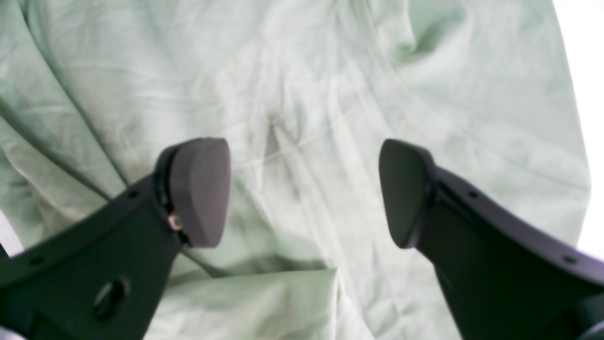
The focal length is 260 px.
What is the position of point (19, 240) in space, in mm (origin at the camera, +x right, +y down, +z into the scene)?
(-208, 51, 186)

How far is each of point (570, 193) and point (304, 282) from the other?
0.638 feet

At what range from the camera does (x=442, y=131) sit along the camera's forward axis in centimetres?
18.4

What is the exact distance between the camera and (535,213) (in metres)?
0.177

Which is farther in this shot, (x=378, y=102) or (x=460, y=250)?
(x=378, y=102)

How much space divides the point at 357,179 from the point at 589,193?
161 mm

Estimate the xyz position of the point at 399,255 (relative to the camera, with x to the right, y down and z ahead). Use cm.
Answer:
(6.6, 5.8, 17.7)

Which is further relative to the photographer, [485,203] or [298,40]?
[298,40]

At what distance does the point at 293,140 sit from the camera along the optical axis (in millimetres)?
186

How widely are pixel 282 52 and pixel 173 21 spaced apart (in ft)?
0.285

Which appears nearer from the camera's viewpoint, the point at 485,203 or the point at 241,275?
the point at 485,203

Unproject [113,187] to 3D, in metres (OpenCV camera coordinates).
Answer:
(-0.137, 0.012, 0.185)

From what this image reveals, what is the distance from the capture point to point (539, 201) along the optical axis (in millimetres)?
178

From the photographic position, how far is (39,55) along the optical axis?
0.650 feet

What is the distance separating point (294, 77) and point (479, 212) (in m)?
0.158

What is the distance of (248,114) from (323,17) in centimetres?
9.2

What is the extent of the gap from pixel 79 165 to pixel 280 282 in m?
0.170

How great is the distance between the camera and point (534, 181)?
179mm

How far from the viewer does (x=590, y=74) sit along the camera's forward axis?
0.182 metres

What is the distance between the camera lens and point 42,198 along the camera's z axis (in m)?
0.188

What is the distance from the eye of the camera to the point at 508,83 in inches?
7.21
